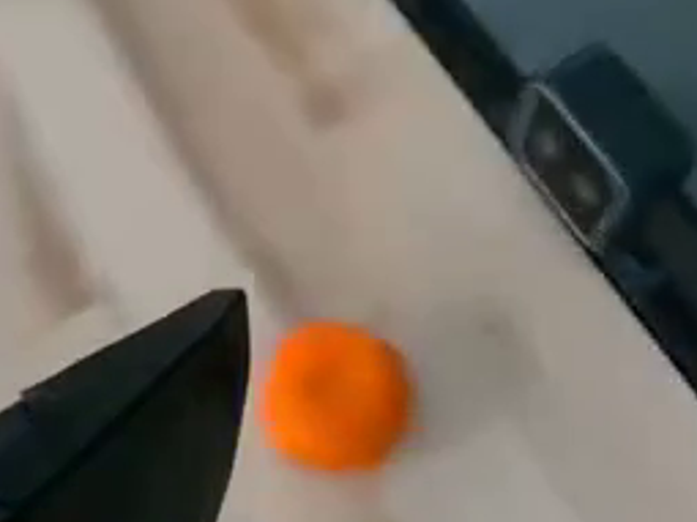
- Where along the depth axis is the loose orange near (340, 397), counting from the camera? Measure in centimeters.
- Roughly 24.3 cm
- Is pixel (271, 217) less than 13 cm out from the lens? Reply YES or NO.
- NO
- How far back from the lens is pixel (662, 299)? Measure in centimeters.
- Roughly 26.9 cm
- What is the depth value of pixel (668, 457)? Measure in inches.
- Roughly 10.1 in
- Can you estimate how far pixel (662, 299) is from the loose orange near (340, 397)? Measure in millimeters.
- Roughly 106 mm
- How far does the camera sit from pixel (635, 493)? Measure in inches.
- Roughly 10.1 in
